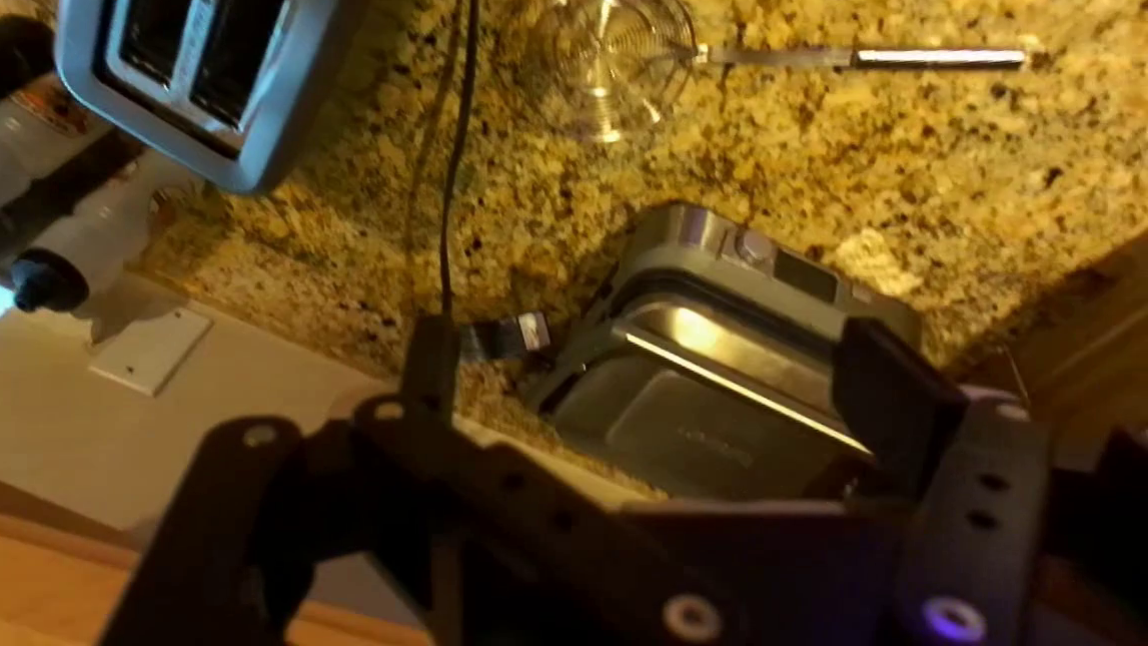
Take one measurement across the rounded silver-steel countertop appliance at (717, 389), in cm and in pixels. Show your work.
Physical size ≈ 27.0 cm
Opposite edges: (667, 491), (787, 250)
Size in the image = √((787 − 667)² + (491 − 250)²) = 269 px
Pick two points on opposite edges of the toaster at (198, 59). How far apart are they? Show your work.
Physical size ≈ 26.8 cm
Opposite edges: (57, 59), (384, 59)
Size in the image = 384 − 57 = 327 px
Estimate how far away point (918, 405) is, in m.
0.130
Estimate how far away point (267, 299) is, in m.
0.843
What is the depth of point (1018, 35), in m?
0.553
